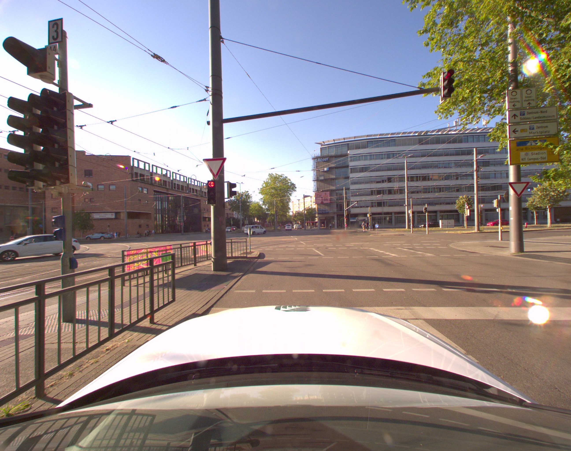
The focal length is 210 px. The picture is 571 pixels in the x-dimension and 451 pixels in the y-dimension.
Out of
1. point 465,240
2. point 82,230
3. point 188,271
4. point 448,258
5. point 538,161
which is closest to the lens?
point 188,271

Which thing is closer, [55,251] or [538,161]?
[538,161]

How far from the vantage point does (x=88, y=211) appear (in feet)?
170

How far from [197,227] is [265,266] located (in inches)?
3027

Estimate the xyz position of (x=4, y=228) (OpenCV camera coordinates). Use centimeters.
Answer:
(-6870, 108, 5159)

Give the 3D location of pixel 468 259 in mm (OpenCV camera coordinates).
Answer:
(7299, 1436, 8702)

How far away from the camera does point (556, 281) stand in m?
5.46

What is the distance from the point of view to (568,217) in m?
62.3

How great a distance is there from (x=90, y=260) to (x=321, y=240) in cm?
1630

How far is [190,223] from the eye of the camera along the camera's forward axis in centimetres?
7278

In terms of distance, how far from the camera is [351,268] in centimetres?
753

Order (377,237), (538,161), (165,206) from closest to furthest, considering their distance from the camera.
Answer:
1. (538,161)
2. (377,237)
3. (165,206)

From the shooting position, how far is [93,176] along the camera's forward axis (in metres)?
52.1

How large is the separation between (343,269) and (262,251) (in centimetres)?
682

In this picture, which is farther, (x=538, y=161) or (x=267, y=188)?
(x=267, y=188)

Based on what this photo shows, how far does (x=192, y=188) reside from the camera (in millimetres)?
79936

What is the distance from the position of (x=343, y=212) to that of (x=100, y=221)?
206 feet

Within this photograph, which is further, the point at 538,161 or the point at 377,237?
the point at 377,237

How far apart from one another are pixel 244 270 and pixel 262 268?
69 centimetres

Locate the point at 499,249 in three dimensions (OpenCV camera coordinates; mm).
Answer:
(11142, 1334, 11346)

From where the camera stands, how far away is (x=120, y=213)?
5305 cm

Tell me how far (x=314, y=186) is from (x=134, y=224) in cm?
4903

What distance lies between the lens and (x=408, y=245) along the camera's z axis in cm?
1495
